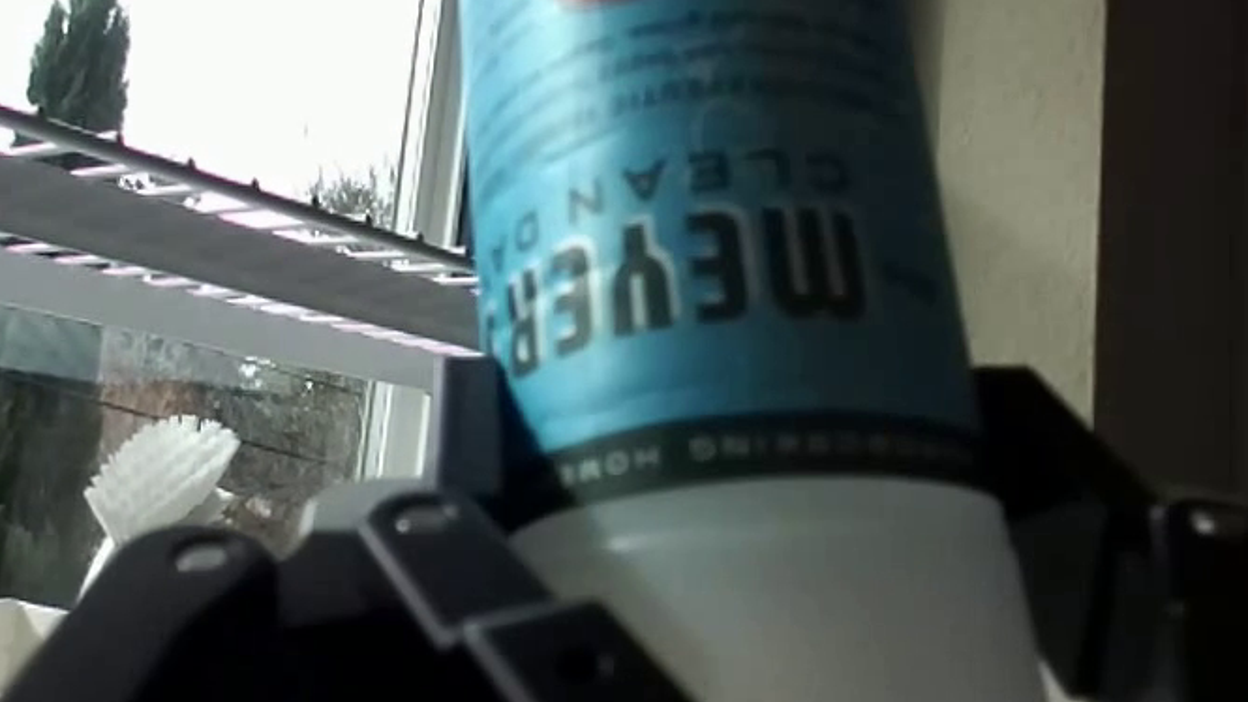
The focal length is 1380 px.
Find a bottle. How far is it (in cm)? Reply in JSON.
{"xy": [710, 235], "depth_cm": 14.2}
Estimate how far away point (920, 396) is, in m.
0.140
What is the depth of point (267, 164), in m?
0.899
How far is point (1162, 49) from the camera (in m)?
0.781
